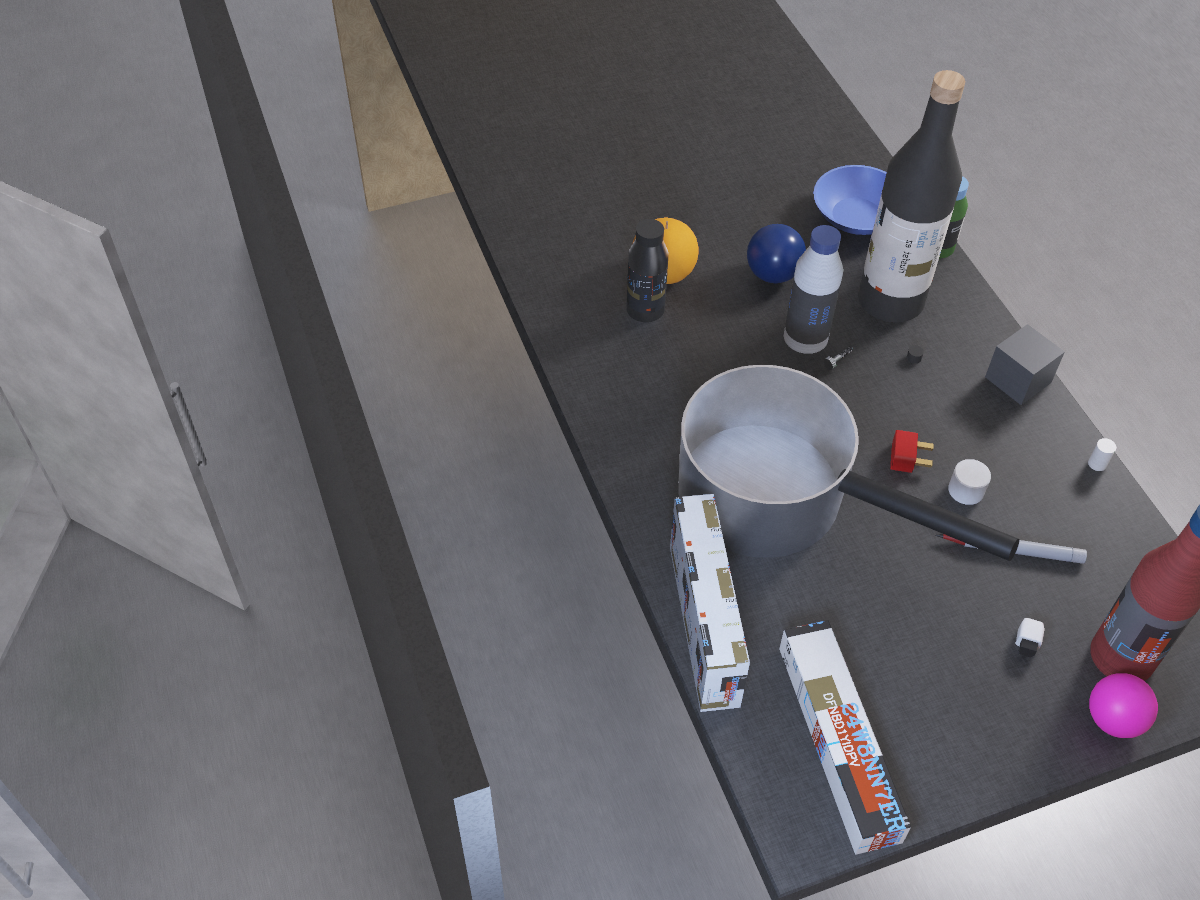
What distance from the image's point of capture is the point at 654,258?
1428 mm

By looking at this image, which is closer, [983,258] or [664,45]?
[664,45]

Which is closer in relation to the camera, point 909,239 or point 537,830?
point 909,239

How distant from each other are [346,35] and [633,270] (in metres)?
1.079

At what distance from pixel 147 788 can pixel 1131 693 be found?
1.331m

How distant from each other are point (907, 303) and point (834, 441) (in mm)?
226

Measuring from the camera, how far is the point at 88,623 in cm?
203.5

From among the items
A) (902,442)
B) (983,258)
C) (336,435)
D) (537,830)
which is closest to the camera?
(336,435)

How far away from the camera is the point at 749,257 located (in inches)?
59.57

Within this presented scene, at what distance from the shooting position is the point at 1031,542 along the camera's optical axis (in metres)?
1.313

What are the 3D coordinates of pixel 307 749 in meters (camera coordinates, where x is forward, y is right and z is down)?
(1.916, -0.418, 0.428)

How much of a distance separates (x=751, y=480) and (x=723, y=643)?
0.253 meters

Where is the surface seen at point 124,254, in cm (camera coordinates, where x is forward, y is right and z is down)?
(251.1, -89.0, -36.6)

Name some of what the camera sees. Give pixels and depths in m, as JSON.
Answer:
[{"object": "charger", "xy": [908, 452], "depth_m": 1.364}, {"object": "pot", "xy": [790, 459], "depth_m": 1.383}]

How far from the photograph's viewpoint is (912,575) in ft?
4.279

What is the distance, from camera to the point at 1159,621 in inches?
45.23

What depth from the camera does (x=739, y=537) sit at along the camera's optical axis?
1.293 meters

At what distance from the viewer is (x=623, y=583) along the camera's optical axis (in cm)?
209.0
